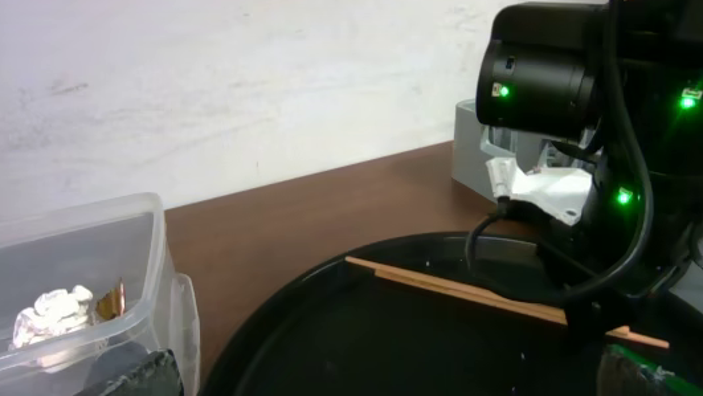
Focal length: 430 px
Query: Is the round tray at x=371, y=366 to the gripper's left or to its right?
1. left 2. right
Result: 1.
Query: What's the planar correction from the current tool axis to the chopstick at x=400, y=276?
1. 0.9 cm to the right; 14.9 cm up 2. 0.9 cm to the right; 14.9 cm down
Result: 2.
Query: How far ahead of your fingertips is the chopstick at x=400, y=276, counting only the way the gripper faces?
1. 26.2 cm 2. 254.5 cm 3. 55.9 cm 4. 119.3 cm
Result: 1.
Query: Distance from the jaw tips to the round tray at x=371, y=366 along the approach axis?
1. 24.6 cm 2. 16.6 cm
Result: 2.
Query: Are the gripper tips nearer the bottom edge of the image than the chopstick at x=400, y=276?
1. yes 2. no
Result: 1.
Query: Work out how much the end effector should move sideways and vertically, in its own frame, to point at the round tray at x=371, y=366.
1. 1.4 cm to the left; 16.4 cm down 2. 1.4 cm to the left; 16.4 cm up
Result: 1.
